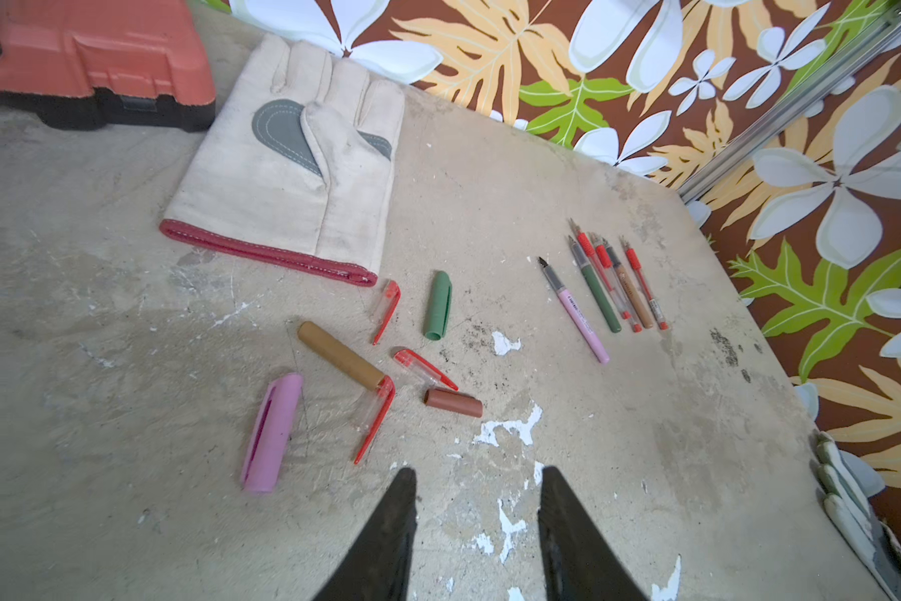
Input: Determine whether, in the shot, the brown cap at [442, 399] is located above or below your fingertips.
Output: The brown cap at [442, 399] appears above the fingertips in the shot.
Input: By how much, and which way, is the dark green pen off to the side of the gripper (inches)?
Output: From here, 5.0 inches to the right.
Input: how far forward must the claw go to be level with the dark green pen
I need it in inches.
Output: 12.1 inches along the approach axis.
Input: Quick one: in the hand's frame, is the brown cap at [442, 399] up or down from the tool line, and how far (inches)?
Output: It's 3.0 inches down in the gripper's frame.
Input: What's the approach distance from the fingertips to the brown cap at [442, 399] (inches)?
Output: 4.6 inches from the fingertips.
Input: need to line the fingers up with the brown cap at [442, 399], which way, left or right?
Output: Going by the photo, left.
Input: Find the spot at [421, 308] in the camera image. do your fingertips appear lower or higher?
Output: In the camera image, the fingertips appear lower than the spot at [421, 308].
